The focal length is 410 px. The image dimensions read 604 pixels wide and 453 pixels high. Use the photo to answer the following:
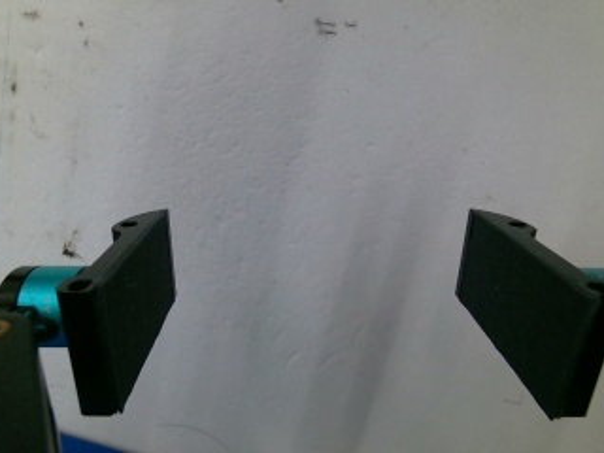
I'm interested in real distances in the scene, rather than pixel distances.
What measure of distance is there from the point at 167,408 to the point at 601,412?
182mm

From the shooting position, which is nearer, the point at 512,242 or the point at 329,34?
the point at 512,242

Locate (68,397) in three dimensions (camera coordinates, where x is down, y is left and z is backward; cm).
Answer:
(8.1, 11.0, -18.6)

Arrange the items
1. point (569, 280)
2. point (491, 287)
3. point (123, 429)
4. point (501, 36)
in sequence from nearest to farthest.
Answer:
point (569, 280) → point (491, 287) → point (501, 36) → point (123, 429)

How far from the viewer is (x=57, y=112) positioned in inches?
6.83

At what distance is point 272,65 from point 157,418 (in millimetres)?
163

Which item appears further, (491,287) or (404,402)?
(404,402)

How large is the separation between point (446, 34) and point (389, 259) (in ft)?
0.29

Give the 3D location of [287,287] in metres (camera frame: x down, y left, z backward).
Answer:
(0.026, 0.006, -0.173)

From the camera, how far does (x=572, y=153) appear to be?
16.0cm

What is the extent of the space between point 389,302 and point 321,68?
99 mm

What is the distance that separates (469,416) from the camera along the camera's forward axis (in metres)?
0.17

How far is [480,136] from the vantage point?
0.16 meters

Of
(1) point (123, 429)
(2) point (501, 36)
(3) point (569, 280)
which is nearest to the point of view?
(3) point (569, 280)

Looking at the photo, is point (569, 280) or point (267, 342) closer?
point (569, 280)

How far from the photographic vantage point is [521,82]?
0.16m

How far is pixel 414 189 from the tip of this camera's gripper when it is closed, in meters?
0.07

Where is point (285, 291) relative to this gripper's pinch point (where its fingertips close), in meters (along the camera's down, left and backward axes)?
(0.020, 0.011, -0.060)

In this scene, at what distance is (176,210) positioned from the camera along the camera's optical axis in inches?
6.83

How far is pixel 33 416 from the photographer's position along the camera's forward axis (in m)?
0.05

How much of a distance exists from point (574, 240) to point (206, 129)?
15.3 centimetres

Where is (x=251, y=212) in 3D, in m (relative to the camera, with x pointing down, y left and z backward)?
(-0.006, 0.021, -0.171)

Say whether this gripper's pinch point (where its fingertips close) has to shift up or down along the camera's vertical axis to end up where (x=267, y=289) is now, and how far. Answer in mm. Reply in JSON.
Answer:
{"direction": "down", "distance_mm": 19}

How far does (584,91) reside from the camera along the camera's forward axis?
0.516 feet

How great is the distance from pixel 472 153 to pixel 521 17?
0.05 meters

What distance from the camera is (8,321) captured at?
65mm

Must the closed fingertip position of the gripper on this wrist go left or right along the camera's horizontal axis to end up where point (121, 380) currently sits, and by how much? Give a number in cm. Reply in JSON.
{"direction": "left", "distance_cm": 3.6}
